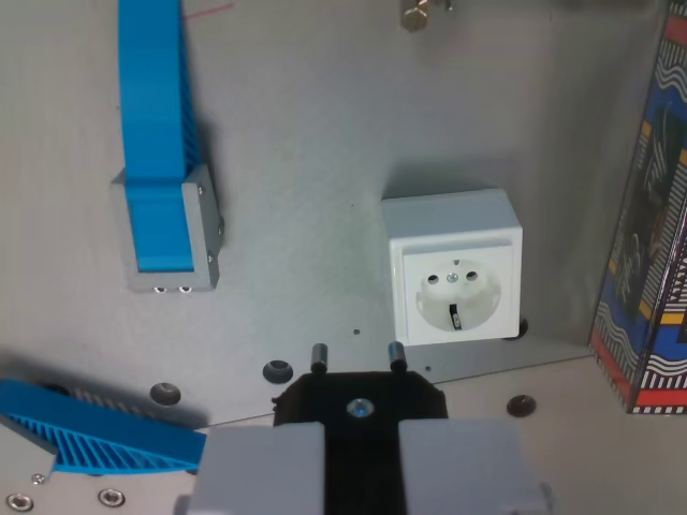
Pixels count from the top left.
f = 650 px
From the camera's viewpoint, the closer of the spot at (420, 433) and the spot at (0, 307) is the spot at (420, 433).
From where the picture was taken, the spot at (334, 55) is about 30.3 cm away.
The range from the camera to the spot at (332, 430) is 10.9 cm.
The camera sees the spot at (170, 111) at a depth of 28.9 cm.
